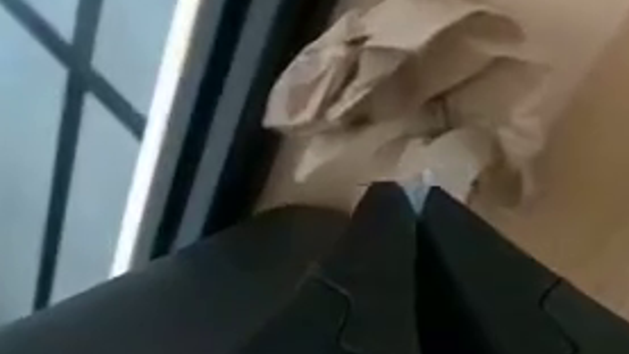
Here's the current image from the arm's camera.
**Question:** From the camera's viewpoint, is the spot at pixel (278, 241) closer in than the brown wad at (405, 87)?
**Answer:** Nope

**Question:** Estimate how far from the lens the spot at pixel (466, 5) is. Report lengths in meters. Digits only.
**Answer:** 0.122

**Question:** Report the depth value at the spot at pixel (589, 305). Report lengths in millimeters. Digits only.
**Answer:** 69

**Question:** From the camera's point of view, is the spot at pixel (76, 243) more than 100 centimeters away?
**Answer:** Yep

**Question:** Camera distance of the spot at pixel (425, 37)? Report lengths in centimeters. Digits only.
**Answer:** 11.9

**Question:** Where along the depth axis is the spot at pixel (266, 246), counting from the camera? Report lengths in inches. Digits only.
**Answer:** 5.9

